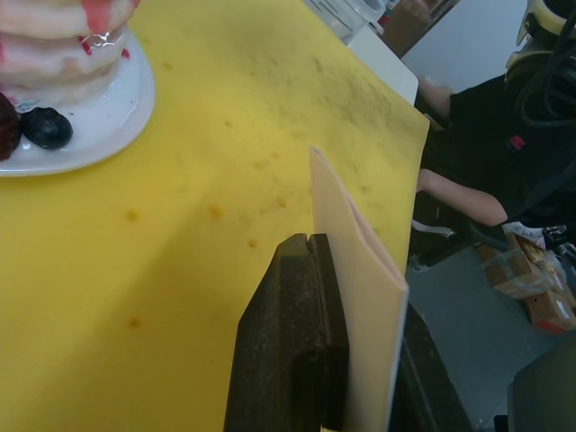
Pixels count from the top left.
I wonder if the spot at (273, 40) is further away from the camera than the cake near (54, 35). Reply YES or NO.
YES

